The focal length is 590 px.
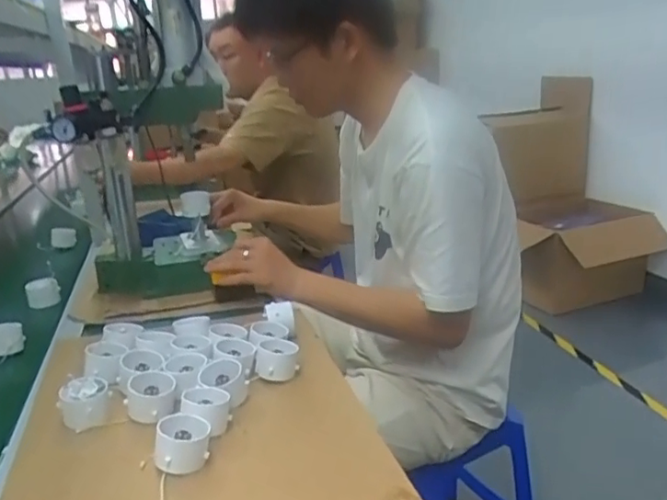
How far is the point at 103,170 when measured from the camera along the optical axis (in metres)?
0.979

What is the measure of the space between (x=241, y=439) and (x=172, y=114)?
1.955ft

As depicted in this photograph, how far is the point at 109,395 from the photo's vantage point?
65.7cm

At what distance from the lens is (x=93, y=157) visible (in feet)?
3.185

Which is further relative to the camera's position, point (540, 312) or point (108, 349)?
point (540, 312)

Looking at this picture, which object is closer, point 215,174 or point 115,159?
point 115,159

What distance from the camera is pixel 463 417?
1.019 metres

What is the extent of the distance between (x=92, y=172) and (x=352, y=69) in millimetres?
466

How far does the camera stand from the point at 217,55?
6.916ft

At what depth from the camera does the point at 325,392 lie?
69.3 centimetres

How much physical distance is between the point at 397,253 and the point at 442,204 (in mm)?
128

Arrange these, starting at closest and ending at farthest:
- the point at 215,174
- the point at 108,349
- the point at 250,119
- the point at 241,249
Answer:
the point at 108,349 → the point at 241,249 → the point at 215,174 → the point at 250,119

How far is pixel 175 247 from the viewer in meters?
1.081

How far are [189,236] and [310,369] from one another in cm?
47.1

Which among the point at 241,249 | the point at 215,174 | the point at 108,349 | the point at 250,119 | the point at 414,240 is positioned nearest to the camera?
the point at 108,349

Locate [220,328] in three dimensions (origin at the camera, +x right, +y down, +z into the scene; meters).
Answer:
(-0.150, 0.104, 0.783)

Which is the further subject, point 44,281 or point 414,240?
point 44,281

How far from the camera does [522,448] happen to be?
1.175m

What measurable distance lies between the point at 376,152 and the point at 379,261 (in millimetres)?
189

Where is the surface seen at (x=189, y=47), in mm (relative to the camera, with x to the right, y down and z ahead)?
(-235, -330, 962)

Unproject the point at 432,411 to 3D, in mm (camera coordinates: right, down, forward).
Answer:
(168, 273, 1000)

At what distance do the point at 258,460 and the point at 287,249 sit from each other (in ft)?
4.842

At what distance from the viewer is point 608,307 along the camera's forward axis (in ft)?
7.862
